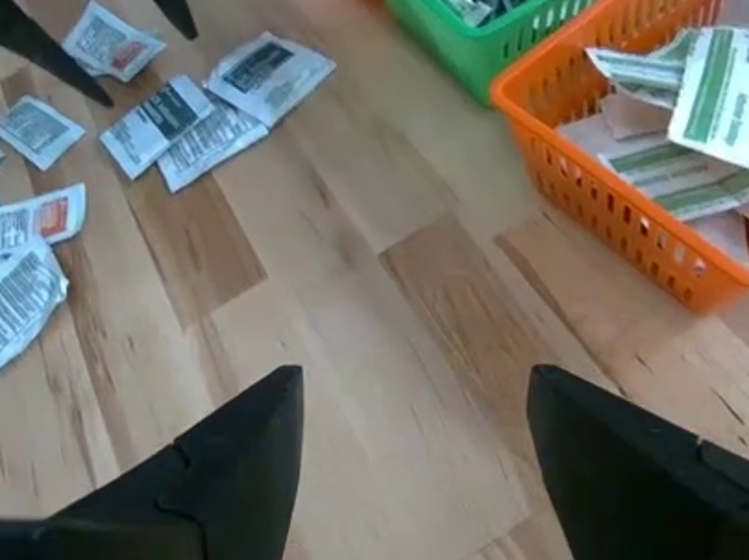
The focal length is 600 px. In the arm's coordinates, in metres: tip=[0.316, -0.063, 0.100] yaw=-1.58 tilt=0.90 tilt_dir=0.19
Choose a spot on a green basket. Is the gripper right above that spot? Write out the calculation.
Green basket: pixel (474, 50)
Spot straight below the gripper: (478, 496)
Offset right in the image ~ 0.017 m
Offset up in the image ~ 0.157 m
Image right, in the arm's axes = (cos(yaw), sin(yaw)) = (cos(-1.58), sin(-1.58)) = (-0.009, -1.000)
Image up, in the arm's axes = (-sin(yaw), cos(yaw)) = (1.000, -0.009)
Move = offset right * image right + offset up * image up = 0.017 * (-0.009, -1.000) + 0.157 * (1.000, -0.009) = (0.157, -0.018) m
Target = tip + move = (0.316, -0.063) + (0.157, -0.018) = (0.473, -0.081) m
Length of the move = sqrt(0.157**2 + (-0.018)**2) = 0.158 m
Lined up (within 0.02 m)? 0.158 >= 0.02, so no
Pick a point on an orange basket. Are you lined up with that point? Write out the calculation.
Orange basket: pixel (552, 87)
Spot straight below the gripper: (478, 496)
Offset right in the image ~ 0.044 m
Offset up in the image ~ 0.139 m
Image right, in the arm's axes = (cos(yaw), sin(yaw)) = (cos(-1.58), sin(-1.58)) = (-0.009, -1.000)
Image up, in the arm's axes = (-sin(yaw), cos(yaw)) = (1.000, -0.009)
Move = offset right * image right + offset up * image up = 0.044 * (-0.009, -1.000) + 0.139 * (1.000, -0.009) = (0.139, -0.045) m
Target = tip + move = (0.316, -0.063) + (0.139, -0.045) = (0.455, -0.108) m
Length of the move = sqrt(0.139**2 + (-0.045)**2) = 0.146 m
Lined up (within 0.02 m)? 0.146 >= 0.02, so no
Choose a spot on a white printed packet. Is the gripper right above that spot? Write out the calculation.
White printed packet: pixel (272, 71)
Spot straight below the gripper: (478, 496)
Offset right in the image ~ -0.088 m
Offset up in the image ~ 0.217 m
Image right, in the arm's axes = (cos(yaw), sin(yaw)) = (cos(-1.58), sin(-1.58)) = (-0.009, -1.000)
Image up, in the arm's axes = (-sin(yaw), cos(yaw)) = (1.000, -0.009)
Move = offset right * image right + offset up * image up = -0.088 * (-0.009, -1.000) + 0.217 * (1.000, -0.009) = (0.218, 0.086) m
Target = tip + move = (0.316, -0.063) + (0.218, 0.086) = (0.534, 0.023) m
Length of the move = sqrt(0.218**2 + 0.086**2) = 0.234 m
Lined up (within 0.02 m)? 0.234 >= 0.02, so no
